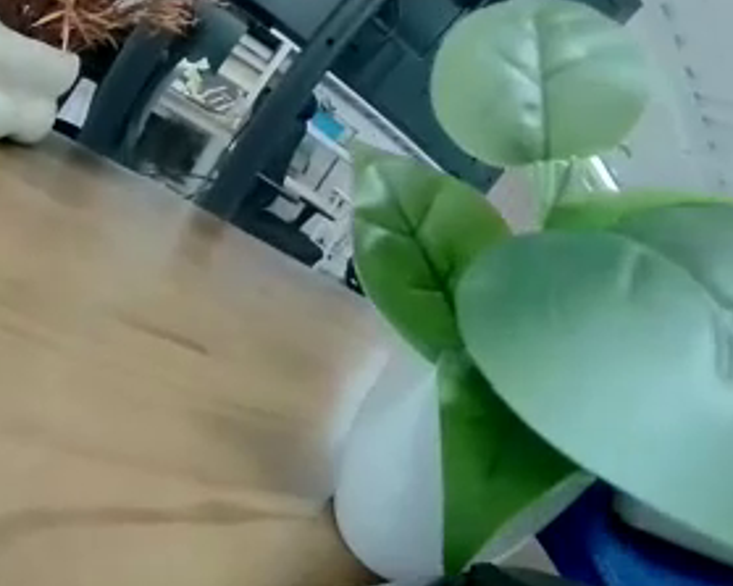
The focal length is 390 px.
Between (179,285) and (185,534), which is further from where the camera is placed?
(179,285)

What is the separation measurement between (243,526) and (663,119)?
3.729 metres

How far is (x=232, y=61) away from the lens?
2508 mm

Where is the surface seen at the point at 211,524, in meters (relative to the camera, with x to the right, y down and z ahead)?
(-0.057, 0.076, 0.122)

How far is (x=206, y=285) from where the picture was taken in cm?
29.4

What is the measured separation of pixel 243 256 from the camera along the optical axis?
0.403m

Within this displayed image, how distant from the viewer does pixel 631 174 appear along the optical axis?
11.550ft

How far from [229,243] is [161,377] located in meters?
0.254

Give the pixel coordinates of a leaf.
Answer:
(461, 466)

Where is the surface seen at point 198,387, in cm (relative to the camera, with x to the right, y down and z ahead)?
(-8.2, 4.3, 18.8)

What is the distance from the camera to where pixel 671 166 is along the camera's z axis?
294.1 centimetres

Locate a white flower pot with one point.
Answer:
(387, 484)

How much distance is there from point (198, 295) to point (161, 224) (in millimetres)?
113

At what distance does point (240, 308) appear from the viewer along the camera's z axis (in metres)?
0.294

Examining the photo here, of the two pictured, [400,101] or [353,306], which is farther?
[400,101]

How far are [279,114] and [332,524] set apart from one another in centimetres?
57.3

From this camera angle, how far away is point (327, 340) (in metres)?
0.338

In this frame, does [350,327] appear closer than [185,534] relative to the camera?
No

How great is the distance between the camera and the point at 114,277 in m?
0.229
